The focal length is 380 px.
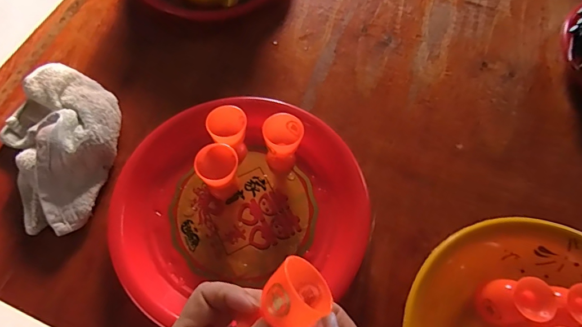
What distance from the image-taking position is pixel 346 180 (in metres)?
0.412

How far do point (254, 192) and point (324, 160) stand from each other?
0.087 metres

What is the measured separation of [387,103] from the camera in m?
0.478

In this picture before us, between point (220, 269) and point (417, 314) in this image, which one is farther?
point (220, 269)

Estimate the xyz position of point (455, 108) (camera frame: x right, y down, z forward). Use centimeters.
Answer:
(20.1, -6.7, 47.7)

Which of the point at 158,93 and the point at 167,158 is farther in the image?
the point at 158,93

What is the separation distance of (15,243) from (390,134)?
426 millimetres

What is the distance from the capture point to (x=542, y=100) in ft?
1.586

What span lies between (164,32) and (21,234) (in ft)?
0.997

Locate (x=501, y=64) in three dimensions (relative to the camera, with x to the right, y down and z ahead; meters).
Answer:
(0.274, -0.129, 0.508)

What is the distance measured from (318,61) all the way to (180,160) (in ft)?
0.734

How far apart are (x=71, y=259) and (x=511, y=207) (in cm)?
46.6

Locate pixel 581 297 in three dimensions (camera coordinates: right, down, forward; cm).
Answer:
(24.1, 11.1, 32.8)

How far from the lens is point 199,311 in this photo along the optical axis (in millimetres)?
262

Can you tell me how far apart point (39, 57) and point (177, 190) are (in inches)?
11.51

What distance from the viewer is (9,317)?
2.729 ft

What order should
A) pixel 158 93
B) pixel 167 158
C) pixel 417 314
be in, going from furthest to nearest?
pixel 158 93, pixel 167 158, pixel 417 314

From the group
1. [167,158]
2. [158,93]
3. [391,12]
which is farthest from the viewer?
[391,12]

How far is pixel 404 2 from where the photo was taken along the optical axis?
0.558 m

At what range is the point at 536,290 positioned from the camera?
0.327 m

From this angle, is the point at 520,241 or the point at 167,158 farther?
the point at 167,158

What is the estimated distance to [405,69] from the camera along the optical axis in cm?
50.2

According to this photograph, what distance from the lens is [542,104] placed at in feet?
1.581
